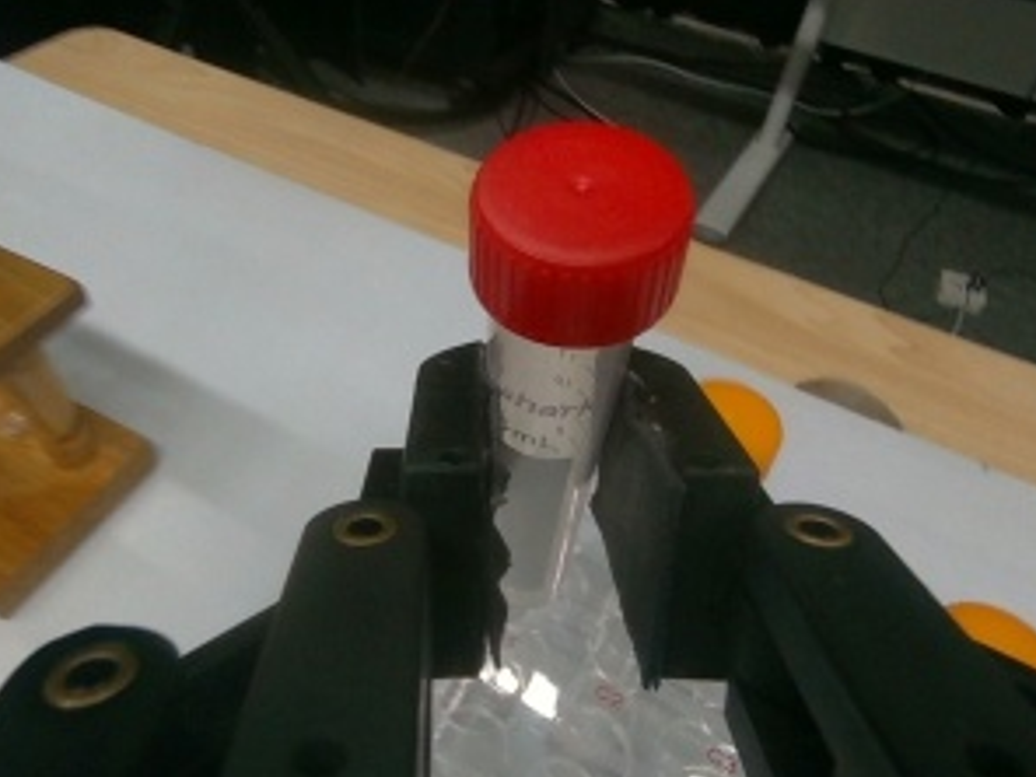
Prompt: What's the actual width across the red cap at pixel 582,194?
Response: 1.9 centimetres

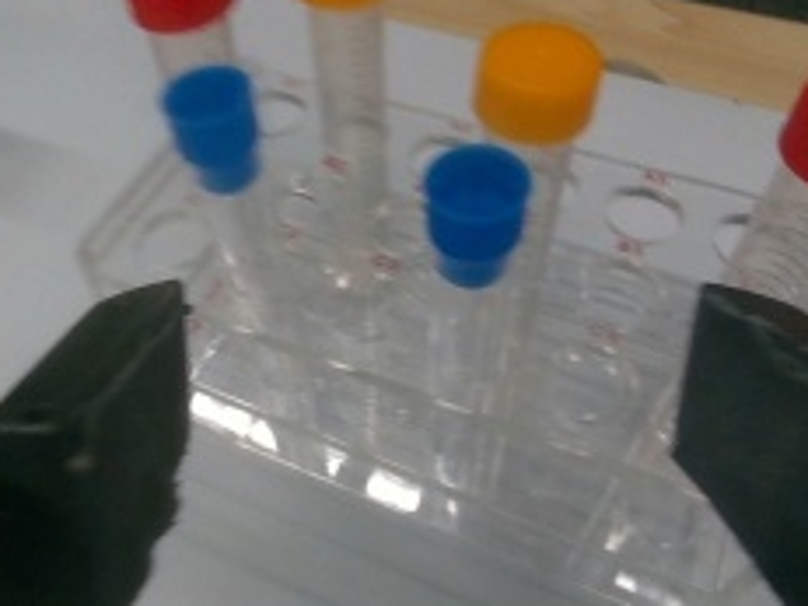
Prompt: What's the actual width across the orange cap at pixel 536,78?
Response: 1.8 centimetres

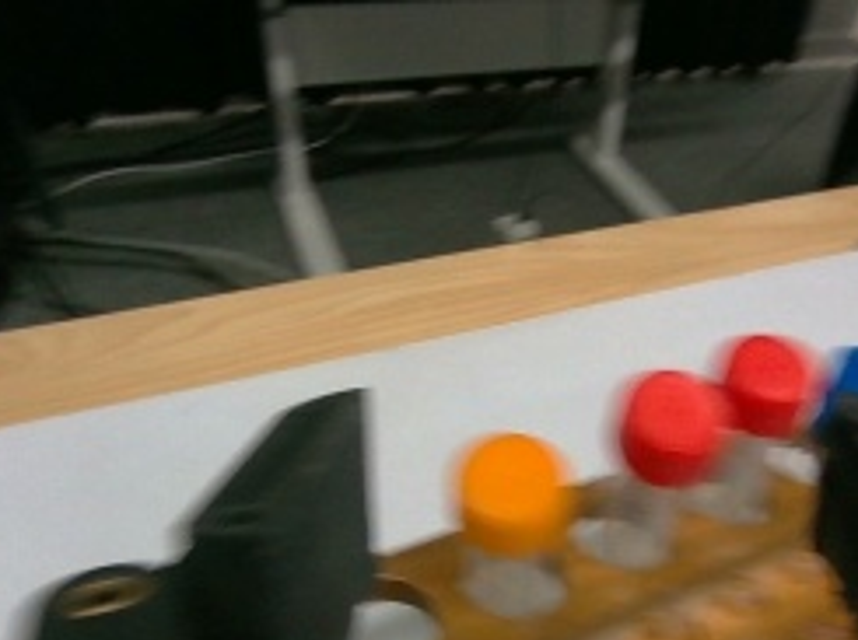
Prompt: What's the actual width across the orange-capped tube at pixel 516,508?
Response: 1.9 centimetres

